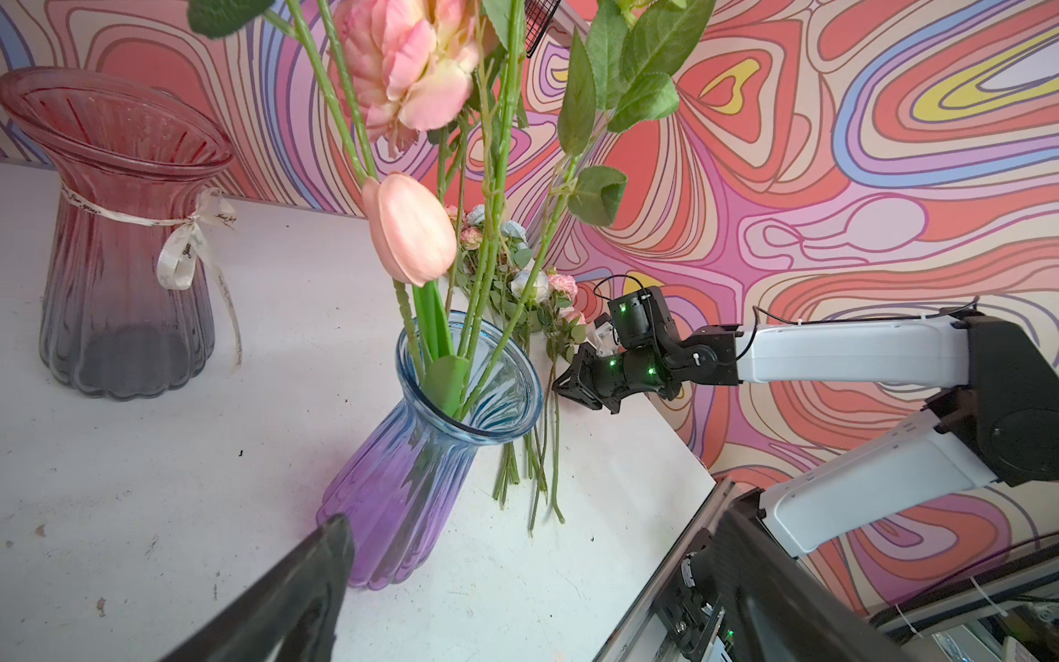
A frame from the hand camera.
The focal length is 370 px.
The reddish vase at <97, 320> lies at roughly 265 millimetres from the camera.
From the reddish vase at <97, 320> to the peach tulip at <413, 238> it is 287 millimetres.
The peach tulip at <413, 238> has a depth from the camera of 156 millimetres.
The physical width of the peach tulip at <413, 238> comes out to 33 millimetres.
